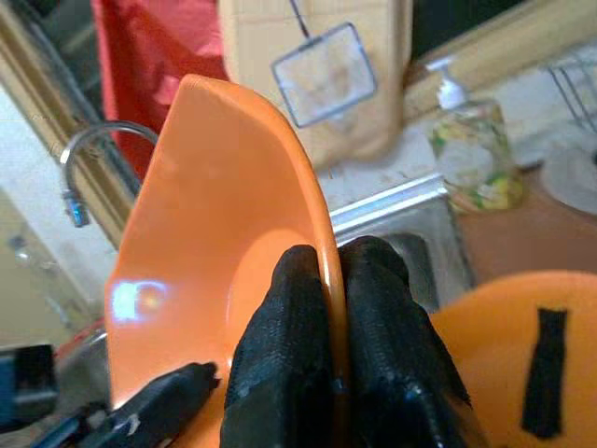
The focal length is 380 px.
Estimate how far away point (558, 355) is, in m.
0.226
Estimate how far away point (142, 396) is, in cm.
19.0
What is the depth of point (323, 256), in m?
0.079
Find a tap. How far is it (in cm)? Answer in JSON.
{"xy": [71, 195], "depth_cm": 55.0}
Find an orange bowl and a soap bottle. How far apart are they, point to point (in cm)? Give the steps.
Orange bowl: pixel (230, 196), depth ≈ 18.8 cm
Soap bottle: pixel (467, 139), depth ≈ 41.7 cm
Gap in the image plane ≈ 23.7 cm
Depth gap = 41.7 - 18.8 = 22.9 cm
Total distance = √(gap in the image plane² + depth gap²) = √(23.7² + 22.9²) = 33.0 cm
